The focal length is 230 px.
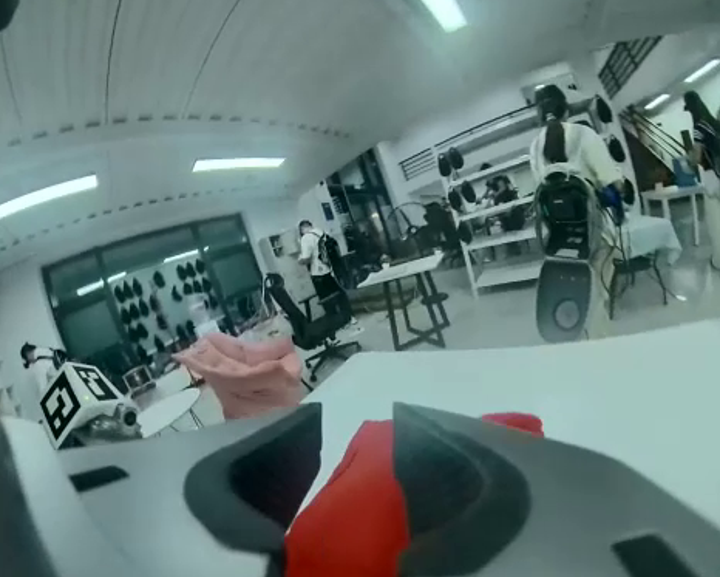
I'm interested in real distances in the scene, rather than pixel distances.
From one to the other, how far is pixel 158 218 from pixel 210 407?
312.7 centimetres

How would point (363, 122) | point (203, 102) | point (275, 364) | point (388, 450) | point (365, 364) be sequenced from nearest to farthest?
point (388, 450) < point (365, 364) < point (275, 364) < point (203, 102) < point (363, 122)

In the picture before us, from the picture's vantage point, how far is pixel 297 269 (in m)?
4.232

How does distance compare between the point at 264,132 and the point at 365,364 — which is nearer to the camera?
the point at 365,364

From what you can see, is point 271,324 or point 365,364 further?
point 271,324

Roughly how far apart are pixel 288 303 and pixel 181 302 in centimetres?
263.2

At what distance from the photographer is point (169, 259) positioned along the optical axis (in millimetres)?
3271

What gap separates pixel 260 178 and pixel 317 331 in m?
3.159

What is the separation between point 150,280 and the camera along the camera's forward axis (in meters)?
2.996

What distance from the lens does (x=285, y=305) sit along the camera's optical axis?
208.9 cm

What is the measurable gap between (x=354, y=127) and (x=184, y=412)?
3.875m

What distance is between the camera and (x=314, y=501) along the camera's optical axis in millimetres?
183

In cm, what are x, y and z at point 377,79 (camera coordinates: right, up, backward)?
(21.1, 238.3, -214.6)

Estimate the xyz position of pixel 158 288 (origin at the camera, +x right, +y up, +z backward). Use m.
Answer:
(-3.267, 0.010, -3.077)

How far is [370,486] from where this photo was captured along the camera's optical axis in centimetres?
18.9

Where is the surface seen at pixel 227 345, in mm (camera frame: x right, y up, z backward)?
(-1078, -466, -1722)

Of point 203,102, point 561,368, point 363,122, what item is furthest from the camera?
point 363,122

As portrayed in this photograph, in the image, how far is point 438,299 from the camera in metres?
2.277

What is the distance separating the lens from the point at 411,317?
9.609ft

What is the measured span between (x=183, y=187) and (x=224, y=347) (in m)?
2.784

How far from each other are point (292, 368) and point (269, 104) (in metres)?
2.638

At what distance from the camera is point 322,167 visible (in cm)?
413.3

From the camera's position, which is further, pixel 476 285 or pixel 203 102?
pixel 476 285
